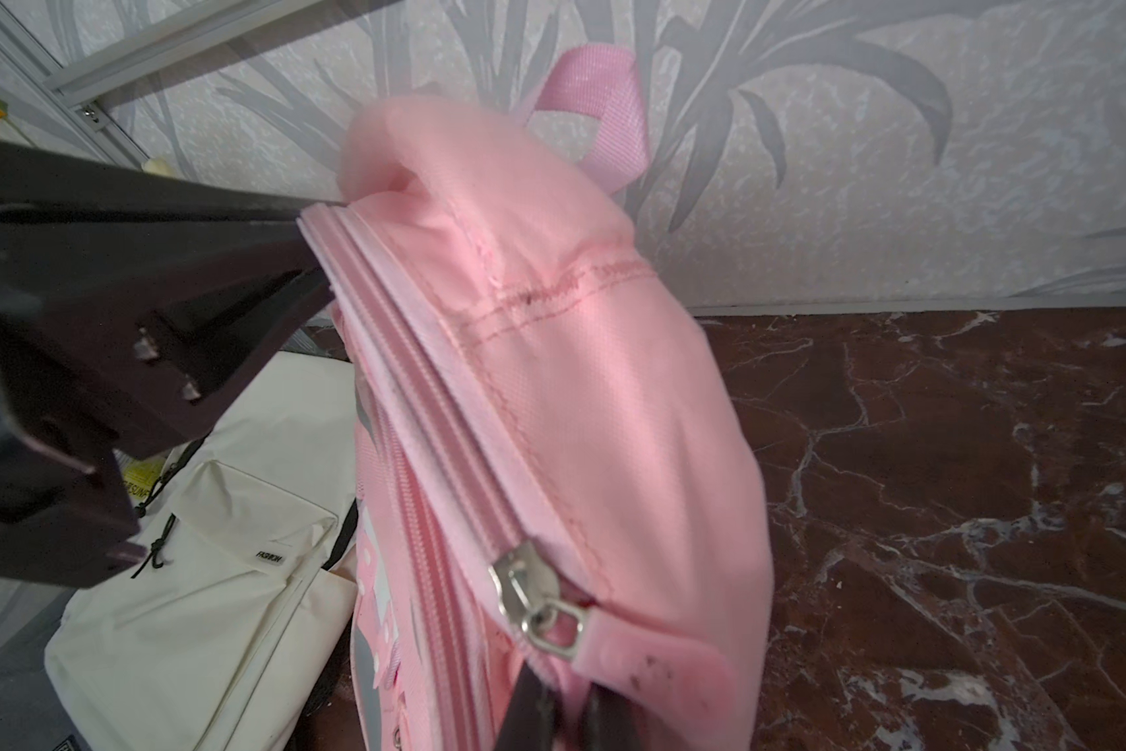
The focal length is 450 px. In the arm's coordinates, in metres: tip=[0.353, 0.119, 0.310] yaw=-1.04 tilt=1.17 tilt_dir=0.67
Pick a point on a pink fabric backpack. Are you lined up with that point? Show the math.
Pink fabric backpack: at (562, 542)
Spot straight below the gripper: (565, 653)
Error right in the picture ~ 0.010 m
Error up in the picture ~ 0.008 m
Picture right, in the arm's axes = (cos(yaw), sin(yaw)) = (cos(-1.04), sin(-1.04)) = (0.506, -0.862)
Picture up, in the arm's axes = (-sin(yaw), cos(yaw)) = (0.862, 0.506)
Move = error right * picture right + error up * picture up = 0.010 * (0.506, -0.862) + 0.008 * (0.862, 0.506) = (0.012, -0.005) m
New position = tip + move = (0.353, 0.119) + (0.012, -0.005) = (0.365, 0.114) m
Distance to move = sqrt(0.012**2 + (-0.005)**2) = 0.013 m
Lined up (within 0.02 m)? 0.013 < 0.02, so yes
